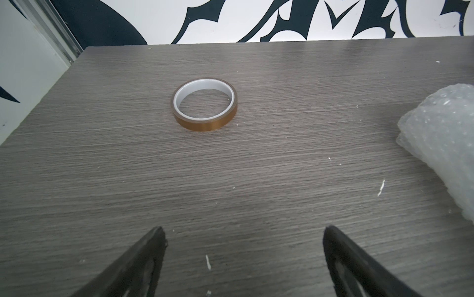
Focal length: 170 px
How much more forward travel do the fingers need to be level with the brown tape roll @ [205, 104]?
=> The brown tape roll @ [205, 104] is 0.184 metres ahead.
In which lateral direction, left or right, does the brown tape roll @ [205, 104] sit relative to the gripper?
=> I'm going with left.
